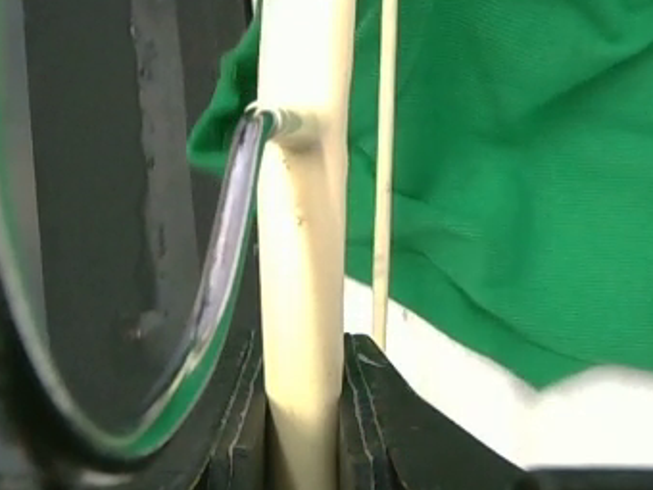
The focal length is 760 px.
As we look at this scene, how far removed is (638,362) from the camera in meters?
0.285

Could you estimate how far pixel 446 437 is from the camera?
9.1cm

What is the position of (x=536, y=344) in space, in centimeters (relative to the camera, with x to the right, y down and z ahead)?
(8.2, 3.9, 29.7)

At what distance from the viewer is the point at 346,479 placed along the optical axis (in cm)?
9.4

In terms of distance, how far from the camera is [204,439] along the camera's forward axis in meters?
0.089

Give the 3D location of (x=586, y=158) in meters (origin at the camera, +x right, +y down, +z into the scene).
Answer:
(0.100, -0.033, 0.293)

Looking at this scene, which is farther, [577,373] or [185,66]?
[185,66]

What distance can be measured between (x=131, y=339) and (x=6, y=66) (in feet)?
0.560

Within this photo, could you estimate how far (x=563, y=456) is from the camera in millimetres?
303

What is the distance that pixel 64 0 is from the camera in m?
0.401

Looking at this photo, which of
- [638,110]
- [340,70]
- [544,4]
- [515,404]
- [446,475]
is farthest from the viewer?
[515,404]

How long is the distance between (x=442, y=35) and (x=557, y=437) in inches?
6.43

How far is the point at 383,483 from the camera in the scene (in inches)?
3.02

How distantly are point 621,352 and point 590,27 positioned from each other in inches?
4.72

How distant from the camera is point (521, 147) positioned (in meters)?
0.297

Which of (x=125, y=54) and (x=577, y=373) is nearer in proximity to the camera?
(x=577, y=373)

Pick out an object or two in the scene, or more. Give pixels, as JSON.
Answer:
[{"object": "hanger", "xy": [314, 75]}]

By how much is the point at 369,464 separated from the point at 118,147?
330 mm
